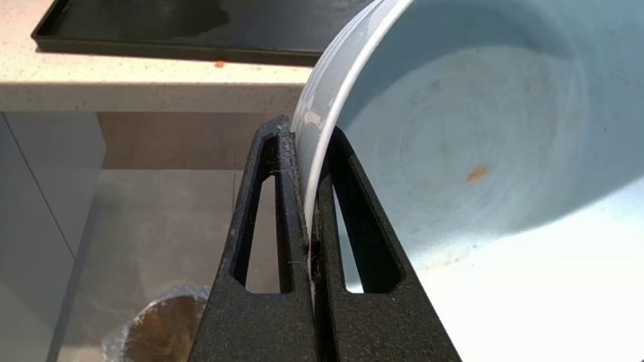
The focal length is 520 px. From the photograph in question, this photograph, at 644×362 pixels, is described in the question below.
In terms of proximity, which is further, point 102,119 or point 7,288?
point 102,119

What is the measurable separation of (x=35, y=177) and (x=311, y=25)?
2.212 ft

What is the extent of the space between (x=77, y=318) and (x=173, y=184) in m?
0.440

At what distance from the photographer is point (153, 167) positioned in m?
1.468

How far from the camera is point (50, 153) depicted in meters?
0.993

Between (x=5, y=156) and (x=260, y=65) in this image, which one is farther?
(x=5, y=156)

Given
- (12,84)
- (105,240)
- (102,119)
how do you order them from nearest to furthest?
(12,84)
(105,240)
(102,119)

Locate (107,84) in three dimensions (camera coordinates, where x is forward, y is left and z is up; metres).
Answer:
(0.464, 0.203, 0.091)

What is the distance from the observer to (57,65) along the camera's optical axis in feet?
1.548

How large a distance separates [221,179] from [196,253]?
0.251 metres

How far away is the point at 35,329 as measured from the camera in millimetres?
947

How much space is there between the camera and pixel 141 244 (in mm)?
1307

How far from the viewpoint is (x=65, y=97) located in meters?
0.471

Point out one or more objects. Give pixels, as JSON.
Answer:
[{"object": "dish", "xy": [540, 146]}]

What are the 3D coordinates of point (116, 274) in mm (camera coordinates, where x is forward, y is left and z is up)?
(1243, 513, -234)

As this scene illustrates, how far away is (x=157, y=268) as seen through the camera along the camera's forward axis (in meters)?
1.270

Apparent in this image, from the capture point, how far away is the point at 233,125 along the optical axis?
5.275 ft
